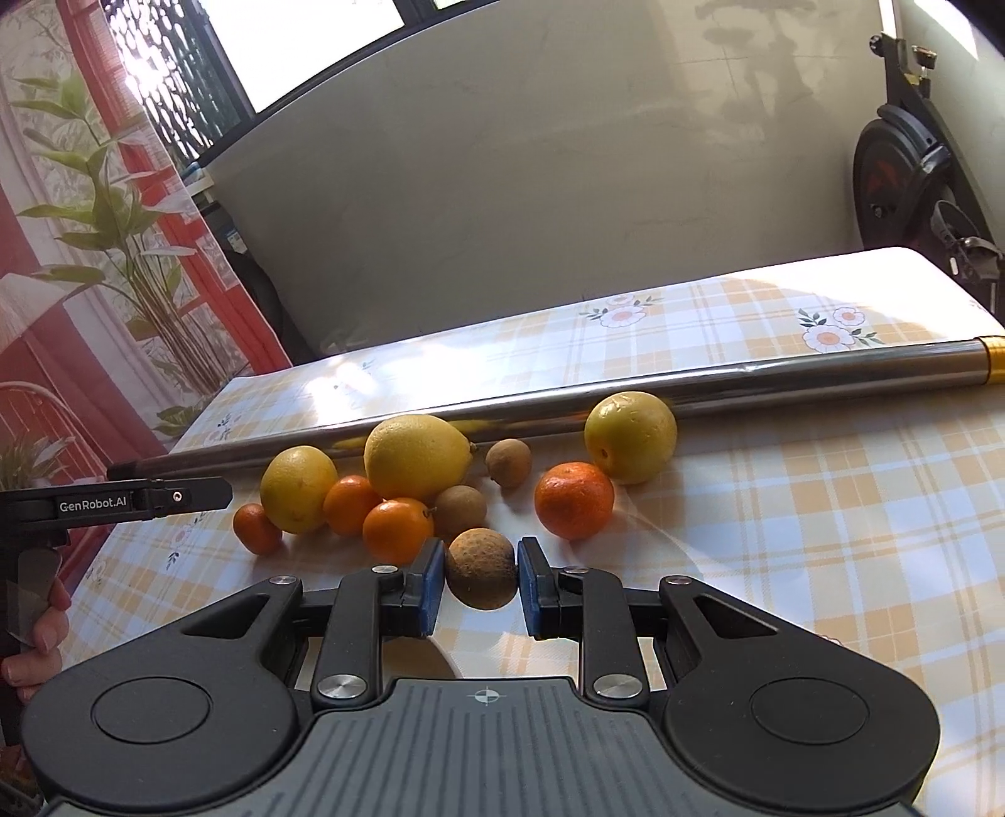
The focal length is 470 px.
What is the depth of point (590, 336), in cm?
36.7
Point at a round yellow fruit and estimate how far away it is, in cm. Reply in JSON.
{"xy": [630, 437], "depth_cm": 21.7}
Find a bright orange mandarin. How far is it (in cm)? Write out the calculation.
Position in the image: (573, 500)
Edges: (546, 471), (603, 529)
Apparent size = √((603 - 546)² + (529 - 471)²) = 81 px
Physical size ≈ 3.9 cm
Depth = focal length · physical size / apparent size = 470 · 3.9 / 81 = 22.6 cm
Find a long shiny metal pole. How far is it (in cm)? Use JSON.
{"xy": [754, 384], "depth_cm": 22.6}
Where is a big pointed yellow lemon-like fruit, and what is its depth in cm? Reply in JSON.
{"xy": [416, 456], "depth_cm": 25.7}
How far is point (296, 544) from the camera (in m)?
0.31
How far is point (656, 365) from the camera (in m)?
0.31
